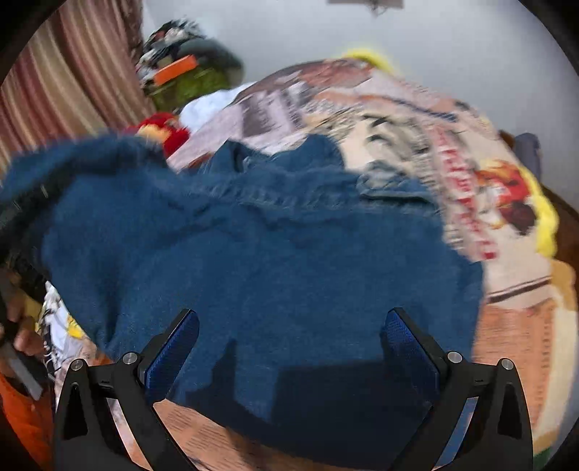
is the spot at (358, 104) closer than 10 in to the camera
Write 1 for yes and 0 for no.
0
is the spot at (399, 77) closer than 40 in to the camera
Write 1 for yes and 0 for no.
1
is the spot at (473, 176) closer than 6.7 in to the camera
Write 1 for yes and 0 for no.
0
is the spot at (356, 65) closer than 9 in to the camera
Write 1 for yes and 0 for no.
0
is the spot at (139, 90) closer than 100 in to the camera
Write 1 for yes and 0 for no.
1
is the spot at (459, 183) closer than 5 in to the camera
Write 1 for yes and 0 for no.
0
